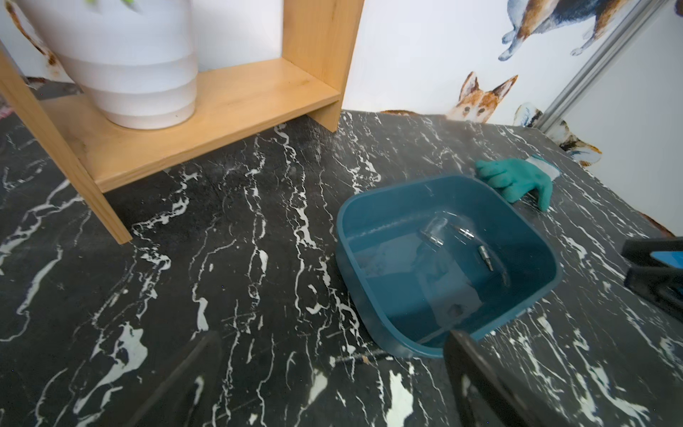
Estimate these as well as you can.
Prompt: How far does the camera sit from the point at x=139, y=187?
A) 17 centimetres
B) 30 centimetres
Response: B

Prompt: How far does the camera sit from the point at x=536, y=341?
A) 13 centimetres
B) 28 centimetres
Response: B

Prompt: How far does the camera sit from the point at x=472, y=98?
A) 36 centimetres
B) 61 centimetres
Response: B

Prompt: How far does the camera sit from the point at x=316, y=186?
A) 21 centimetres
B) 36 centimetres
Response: B

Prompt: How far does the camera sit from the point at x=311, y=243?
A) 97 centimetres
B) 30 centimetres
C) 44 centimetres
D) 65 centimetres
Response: B

